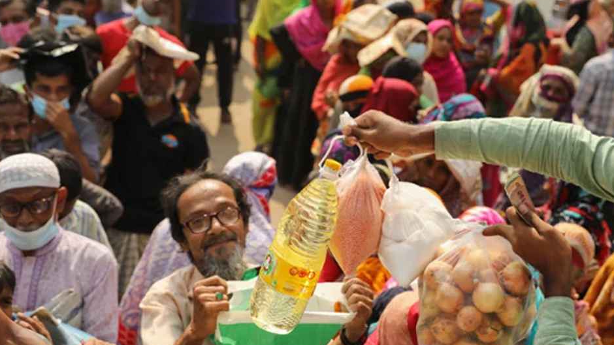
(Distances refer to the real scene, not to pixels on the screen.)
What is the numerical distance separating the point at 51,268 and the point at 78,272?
105mm

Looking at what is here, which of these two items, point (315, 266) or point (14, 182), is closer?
point (315, 266)

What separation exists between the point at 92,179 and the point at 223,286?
228 cm

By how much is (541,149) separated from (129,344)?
6.26ft

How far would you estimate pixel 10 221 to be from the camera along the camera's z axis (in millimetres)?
3767

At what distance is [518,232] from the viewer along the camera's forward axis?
214cm

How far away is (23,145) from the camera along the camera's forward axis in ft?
15.1

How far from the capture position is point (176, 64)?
550 cm

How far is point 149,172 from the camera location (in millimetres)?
4930

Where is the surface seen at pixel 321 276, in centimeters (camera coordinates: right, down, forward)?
(6, 40, 370)

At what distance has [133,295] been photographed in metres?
3.83

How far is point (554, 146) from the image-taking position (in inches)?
96.4

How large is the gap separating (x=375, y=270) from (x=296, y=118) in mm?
4106

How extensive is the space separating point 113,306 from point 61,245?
32cm

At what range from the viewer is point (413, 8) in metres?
7.93

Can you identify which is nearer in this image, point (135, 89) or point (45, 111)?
point (45, 111)

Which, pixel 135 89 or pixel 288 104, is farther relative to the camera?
pixel 288 104

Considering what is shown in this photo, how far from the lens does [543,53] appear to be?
8.25 metres

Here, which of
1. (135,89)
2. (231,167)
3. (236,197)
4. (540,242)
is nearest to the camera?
(540,242)

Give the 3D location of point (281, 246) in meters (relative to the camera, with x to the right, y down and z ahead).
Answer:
(-0.06, 0.19, 2.45)

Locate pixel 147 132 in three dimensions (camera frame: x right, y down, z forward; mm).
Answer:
(-820, -209, 4960)

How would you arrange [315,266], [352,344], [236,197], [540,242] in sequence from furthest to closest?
1. [236,197]
2. [352,344]
3. [315,266]
4. [540,242]

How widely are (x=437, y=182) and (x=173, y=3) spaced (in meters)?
5.59
